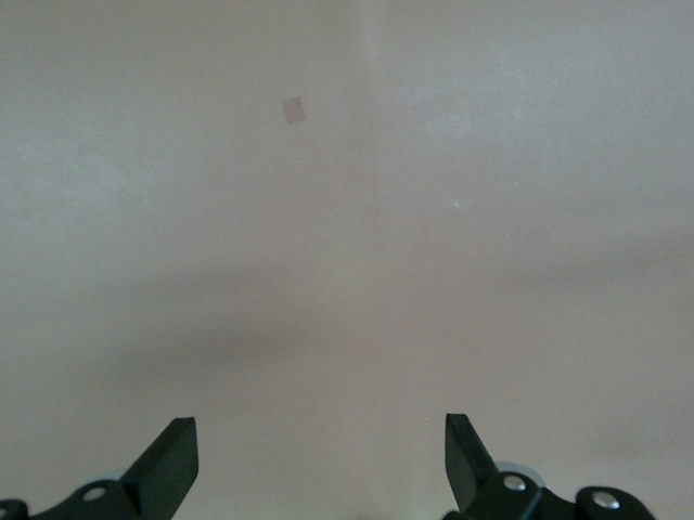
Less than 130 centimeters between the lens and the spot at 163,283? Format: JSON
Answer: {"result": true}
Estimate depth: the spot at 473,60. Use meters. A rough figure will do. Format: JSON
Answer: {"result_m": 0.52}
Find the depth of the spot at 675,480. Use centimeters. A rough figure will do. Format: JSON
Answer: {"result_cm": 66}
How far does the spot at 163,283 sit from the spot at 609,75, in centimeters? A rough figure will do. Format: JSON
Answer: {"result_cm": 65}
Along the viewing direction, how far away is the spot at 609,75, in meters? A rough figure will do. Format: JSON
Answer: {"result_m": 0.53}
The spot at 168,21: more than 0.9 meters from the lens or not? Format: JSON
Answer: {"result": false}
